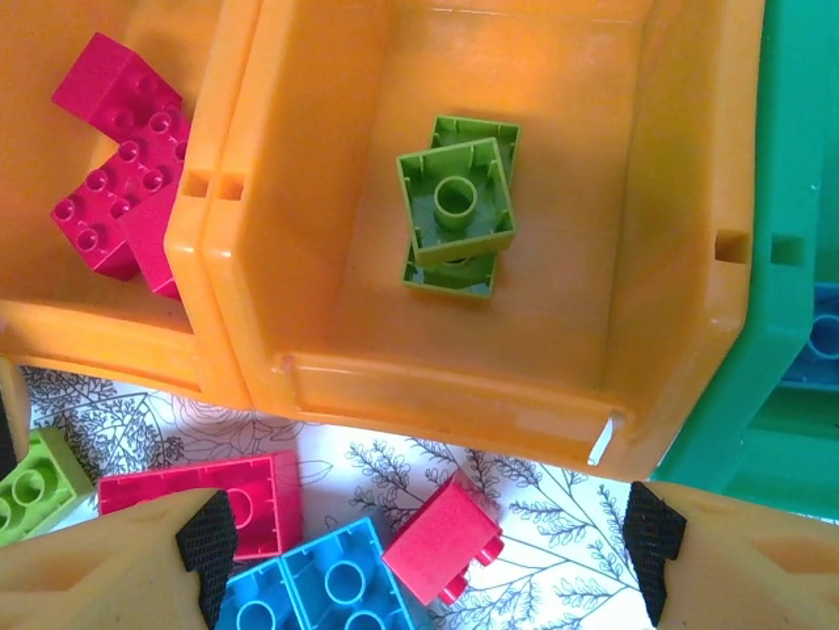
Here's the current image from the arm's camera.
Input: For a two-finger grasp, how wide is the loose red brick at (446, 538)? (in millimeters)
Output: 21
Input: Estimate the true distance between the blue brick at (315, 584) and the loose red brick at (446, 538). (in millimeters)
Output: 49
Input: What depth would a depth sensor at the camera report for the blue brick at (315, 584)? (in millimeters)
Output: 164
